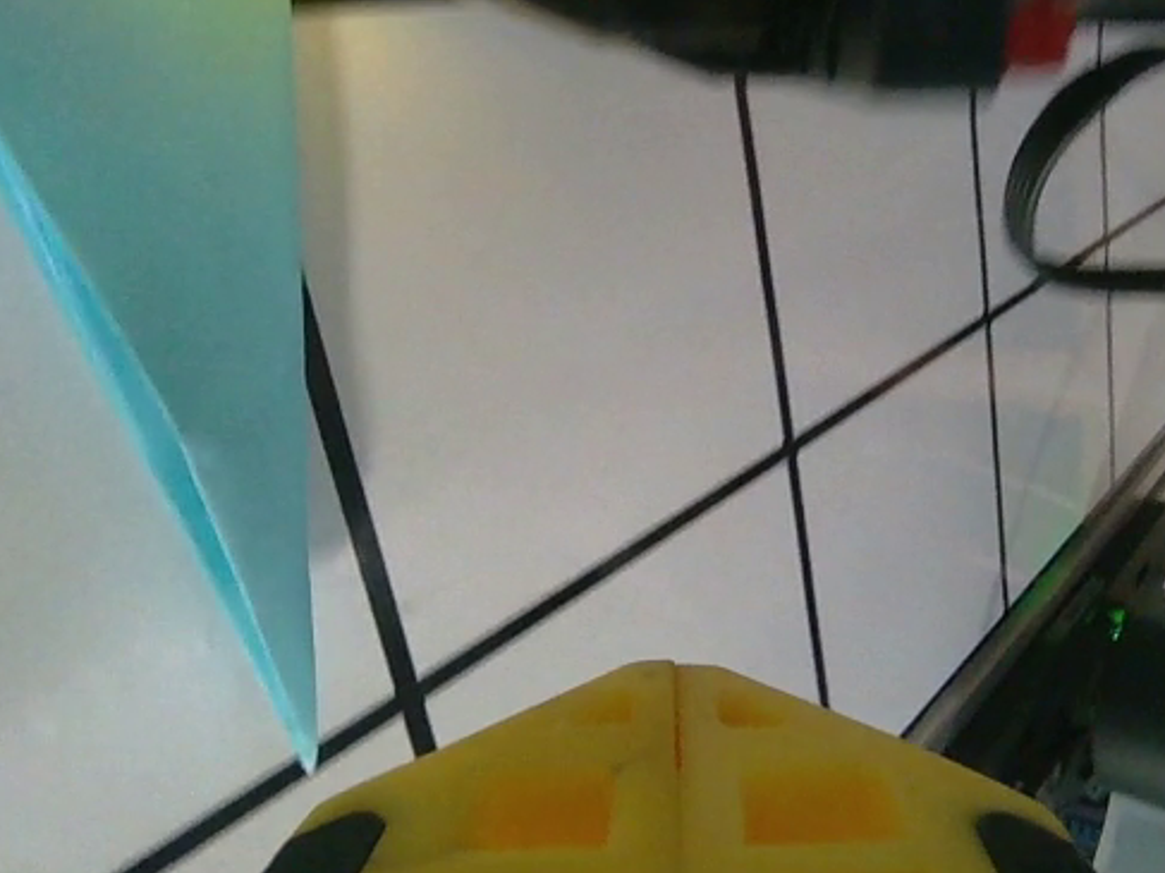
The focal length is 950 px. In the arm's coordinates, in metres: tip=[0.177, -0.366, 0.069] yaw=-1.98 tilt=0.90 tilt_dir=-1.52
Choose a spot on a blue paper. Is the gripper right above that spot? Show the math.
Blue paper: at (99, 3)
Going straight down, the gripper lands at: (343, 577)
Error right in the image ≈ -0.028 m
Error up in the image ≈ 0.074 m
Image right, in the arm's axes = (cos(yaw), sin(yaw)) = (cos(-1.98), sin(-1.98)) = (-0.398, -0.917)
Image up, in the arm's axes = (-sin(yaw), cos(yaw)) = (0.917, -0.398)
Move = error right × image right + error up × image up = -0.028 × (-0.398, -0.917) + 0.074 × (0.917, -0.398) = (0.079, -0.004) m
Goal = tip + move = (0.177, -0.366) + (0.079, -0.004) = (0.256, -0.370) m
Length of the move = √(0.079² + (-0.004)²) = 0.079 m
Lined up (within 0.02 m)? 0.079 ≥ 0.02, so no
